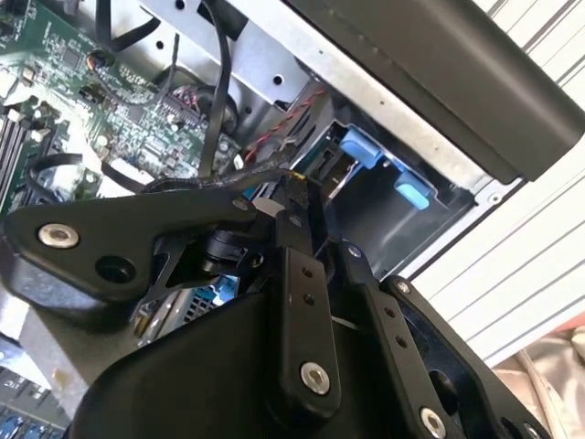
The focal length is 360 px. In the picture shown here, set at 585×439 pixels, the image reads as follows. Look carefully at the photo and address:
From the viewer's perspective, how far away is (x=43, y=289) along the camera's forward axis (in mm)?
63

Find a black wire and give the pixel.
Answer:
[211, 183]

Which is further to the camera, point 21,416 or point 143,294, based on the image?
point 21,416

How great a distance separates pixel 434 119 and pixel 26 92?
1.033 ft

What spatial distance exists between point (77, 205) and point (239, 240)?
4.3 cm

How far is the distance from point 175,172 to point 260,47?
15.9 centimetres

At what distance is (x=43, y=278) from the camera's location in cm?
6.2

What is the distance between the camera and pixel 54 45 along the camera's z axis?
10.63 inches

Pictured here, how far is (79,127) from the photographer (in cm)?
29.8

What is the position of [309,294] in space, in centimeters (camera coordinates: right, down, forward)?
(0.4, 1.7, 8.4)

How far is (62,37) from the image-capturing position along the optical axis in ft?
0.877

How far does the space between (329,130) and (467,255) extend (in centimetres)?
26.8

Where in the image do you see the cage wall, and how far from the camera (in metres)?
(430, 151), 0.137 metres

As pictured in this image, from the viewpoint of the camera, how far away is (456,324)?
39.8cm

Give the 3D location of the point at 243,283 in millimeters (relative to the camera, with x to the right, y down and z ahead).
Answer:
(-15, 19, 109)

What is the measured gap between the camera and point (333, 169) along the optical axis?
0.163 m

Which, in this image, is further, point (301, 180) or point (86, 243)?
point (301, 180)

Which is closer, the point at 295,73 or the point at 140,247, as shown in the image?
the point at 140,247

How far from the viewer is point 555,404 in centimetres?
52.5

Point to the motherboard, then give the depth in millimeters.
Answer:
(120, 110), 289 millimeters
